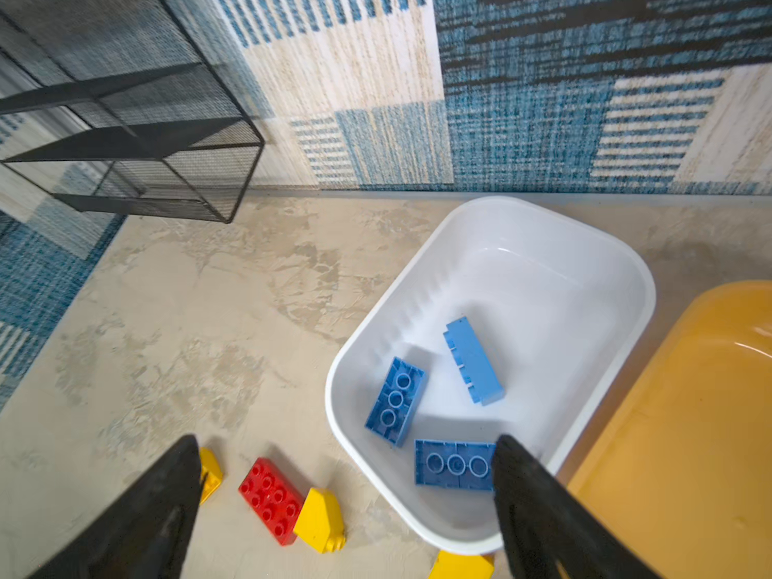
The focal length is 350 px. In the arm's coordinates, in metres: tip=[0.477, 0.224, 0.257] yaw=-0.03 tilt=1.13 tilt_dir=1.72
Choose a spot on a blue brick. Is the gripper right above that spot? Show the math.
Blue brick: at (449, 464)
Where the gripper would land: (442, 507)
Gap right in the image ≈ 0.010 m
Gap up in the image ≈ 0.026 m
Image right, in the arm's axes = (cos(yaw), sin(yaw)) = (cos(-0.03), sin(-0.03)) = (1.000, -0.030)
Image up, in the arm's axes = (-sin(yaw), cos(yaw)) = (0.030, 1.000)
Move = gap right × image right + gap up × image up = 0.010 × (1.000, -0.030) + 0.026 × (0.030, 1.000) = (0.011, 0.026) m
Goal = tip + move = (0.477, 0.224) + (0.011, 0.026) = (0.488, 0.250) m
Distance to move = √(0.011² + 0.026²) = 0.028 m
Lined up (within 0.02 m)? 0.028 ≥ 0.02, so no
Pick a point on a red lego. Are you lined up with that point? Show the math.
Red lego: at (267, 492)
Where the gripper would land: (442, 507)
Gap right in the image ≈ -0.153 m
Gap up in the image ≈ 0.015 m
Image right, in the arm's axes = (cos(yaw), sin(yaw)) = (cos(-0.03), sin(-0.03)) = (1.000, -0.030)
Image up, in the arm's axes = (-sin(yaw), cos(yaw)) = (0.030, 1.000)
Move = gap right × image right + gap up × image up = -0.153 × (1.000, -0.030) + 0.015 × (0.030, 1.000) = (-0.153, 0.020) m
Goal = tip + move = (0.477, 0.224) + (-0.153, 0.020) = (0.324, 0.244) m
Distance to move = √((-0.153)² + 0.020²) = 0.154 m
Lined up (within 0.02 m)? 0.154 ≥ 0.02, so no
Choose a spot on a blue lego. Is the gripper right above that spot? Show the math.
Blue lego: at (477, 371)
Where the gripper would land: (442, 507)
Gap right in the image ≈ 0.043 m
Gap up in the image ≈ 0.085 m
Image right, in the arm's axes = (cos(yaw), sin(yaw)) = (cos(-0.03), sin(-0.03)) = (1.000, -0.030)
Image up, in the arm's axes = (-sin(yaw), cos(yaw)) = (0.030, 1.000)
Move = gap right × image right + gap up × image up = 0.043 × (1.000, -0.030) + 0.085 × (0.030, 1.000) = (0.046, 0.084) m
Goal = tip + move = (0.477, 0.224) + (0.046, 0.084) = (0.523, 0.308) m
Distance to move = √(0.046² + 0.084²) = 0.096 m
Lined up (within 0.02 m)? 0.096 ≥ 0.02, so no
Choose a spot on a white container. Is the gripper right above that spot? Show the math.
White container: at (549, 285)
Where the gripper would land: (442, 507)
Gap right in the image ≈ 0.122 m
Gap up in the image ≈ 0.159 m
Image right, in the arm's axes = (cos(yaw), sin(yaw)) = (cos(-0.03), sin(-0.03)) = (1.000, -0.030)
Image up, in the arm's axes = (-sin(yaw), cos(yaw)) = (0.030, 1.000)
Move = gap right × image right + gap up × image up = 0.122 × (1.000, -0.030) + 0.159 × (0.030, 1.000) = (0.127, 0.155) m
Goal = tip + move = (0.477, 0.224) + (0.127, 0.155) = (0.604, 0.379) m
Distance to move = √(0.127² + 0.155²) = 0.200 m
Lined up (within 0.02 m)? 0.200 ≥ 0.02, so no
